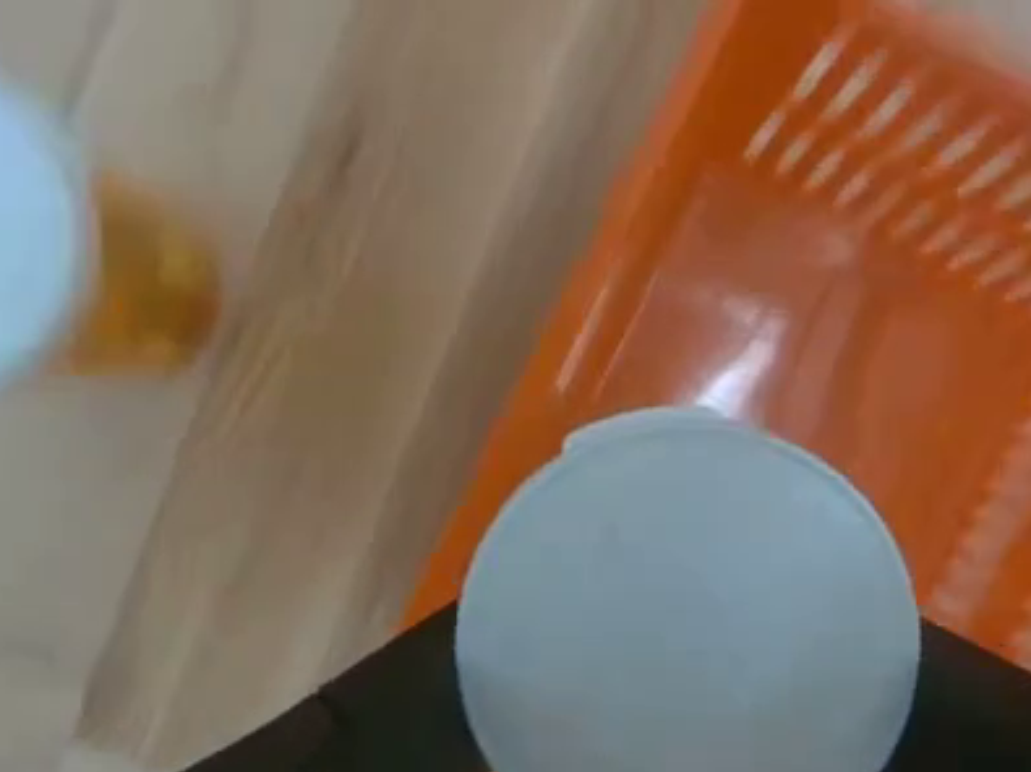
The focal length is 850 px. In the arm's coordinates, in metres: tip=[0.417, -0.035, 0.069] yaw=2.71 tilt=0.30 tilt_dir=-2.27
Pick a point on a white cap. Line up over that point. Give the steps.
White cap: at (687, 635)
Where the gripper would land: (663, 618)
Gap right in the image ≈ -0.002 m
Gap up in the image ≈ 0.005 m
Image right, in the arm's axes = (cos(yaw), sin(yaw)) = (cos(2.71), sin(2.71)) = (-0.908, 0.418)
Image up, in the arm's axes = (-sin(yaw), cos(yaw)) = (-0.418, -0.908)
Move = gap right · image right + gap up · image up = -0.002 · (-0.908, 0.418) + 0.005 · (-0.418, -0.908) = (0.000, -0.005) m
New position = tip + move = (0.417, -0.035) + (0.000, -0.005) = (0.417, -0.040) m
Length of the move = √(0.000² + (-0.005)²) = 0.005 m
Lined up already (within 0.02 m)? 0.005 < 0.02, so yes
